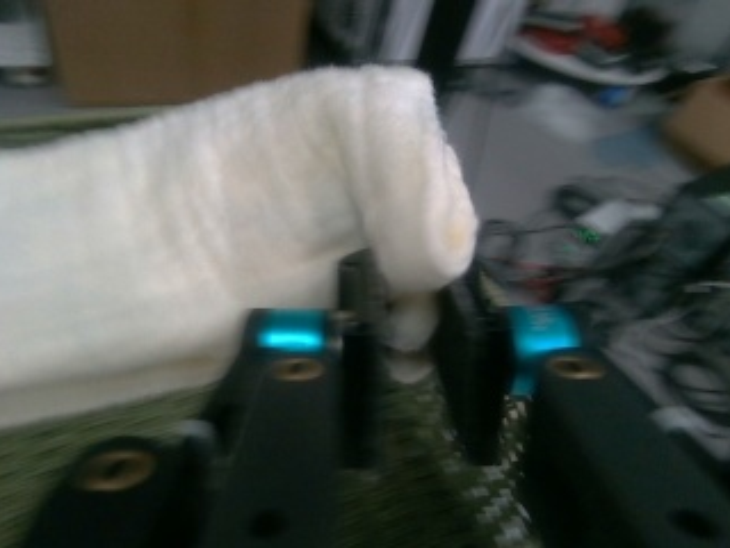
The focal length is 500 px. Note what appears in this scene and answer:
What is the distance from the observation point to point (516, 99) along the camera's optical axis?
2241mm

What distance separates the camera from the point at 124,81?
142.5 cm

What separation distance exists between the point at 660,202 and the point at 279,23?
1511 millimetres

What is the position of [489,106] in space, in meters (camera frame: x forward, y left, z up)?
(2.141, -0.533, 0.721)

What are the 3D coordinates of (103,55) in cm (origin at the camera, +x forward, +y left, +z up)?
(135.3, 72.8, 60.7)

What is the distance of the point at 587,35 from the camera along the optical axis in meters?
2.294

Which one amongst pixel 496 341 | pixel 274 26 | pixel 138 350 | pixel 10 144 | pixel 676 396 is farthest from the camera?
pixel 274 26

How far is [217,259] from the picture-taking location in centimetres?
12.5

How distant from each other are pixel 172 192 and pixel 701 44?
3.045 m

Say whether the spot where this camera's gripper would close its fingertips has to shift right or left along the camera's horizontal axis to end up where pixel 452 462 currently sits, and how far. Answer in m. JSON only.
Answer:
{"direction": "right", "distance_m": 0.042}

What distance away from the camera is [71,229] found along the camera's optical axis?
0.413 feet

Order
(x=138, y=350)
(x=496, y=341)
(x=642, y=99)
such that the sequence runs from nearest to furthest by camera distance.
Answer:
(x=496, y=341) → (x=138, y=350) → (x=642, y=99)

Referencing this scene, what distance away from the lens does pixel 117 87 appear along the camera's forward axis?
1.434m

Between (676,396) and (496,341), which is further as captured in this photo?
(676,396)

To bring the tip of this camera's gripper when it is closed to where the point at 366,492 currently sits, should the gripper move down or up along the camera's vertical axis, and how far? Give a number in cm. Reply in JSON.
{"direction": "down", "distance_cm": 10.8}

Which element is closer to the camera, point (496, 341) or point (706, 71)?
point (496, 341)

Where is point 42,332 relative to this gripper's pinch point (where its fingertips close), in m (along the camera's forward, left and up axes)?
(0.001, 0.082, -0.007)

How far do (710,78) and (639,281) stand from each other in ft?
4.302

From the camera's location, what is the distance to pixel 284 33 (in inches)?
58.59

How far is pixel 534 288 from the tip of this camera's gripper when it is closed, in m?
1.386

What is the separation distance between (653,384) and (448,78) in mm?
917

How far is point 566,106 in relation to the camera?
2.237 m

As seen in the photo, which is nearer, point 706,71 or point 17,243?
point 17,243

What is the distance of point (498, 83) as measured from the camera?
90.85 inches

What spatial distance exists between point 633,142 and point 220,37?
1.774m

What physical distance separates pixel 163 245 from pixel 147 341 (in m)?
0.025

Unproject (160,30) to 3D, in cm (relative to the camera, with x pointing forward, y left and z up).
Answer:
(135.6, 56.8, 67.6)
